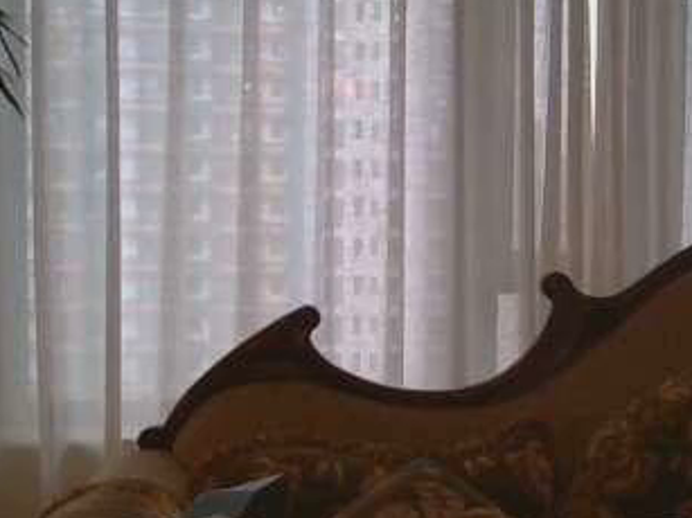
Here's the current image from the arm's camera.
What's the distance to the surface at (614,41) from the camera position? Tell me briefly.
2.54m.
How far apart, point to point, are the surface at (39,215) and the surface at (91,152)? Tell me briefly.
I'd say 0.22m.
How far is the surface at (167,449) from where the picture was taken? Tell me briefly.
That's 1.86m.
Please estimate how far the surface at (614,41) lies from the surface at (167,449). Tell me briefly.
~1.68m
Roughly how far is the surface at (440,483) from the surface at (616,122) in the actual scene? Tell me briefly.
Just about 1.39m.
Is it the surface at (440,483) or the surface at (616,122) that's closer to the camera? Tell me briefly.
Going with the surface at (440,483).
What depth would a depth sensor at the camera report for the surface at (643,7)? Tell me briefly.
Roughly 2.55m from the viewpoint.
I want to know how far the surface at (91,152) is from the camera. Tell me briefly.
I'd say 2.47m.
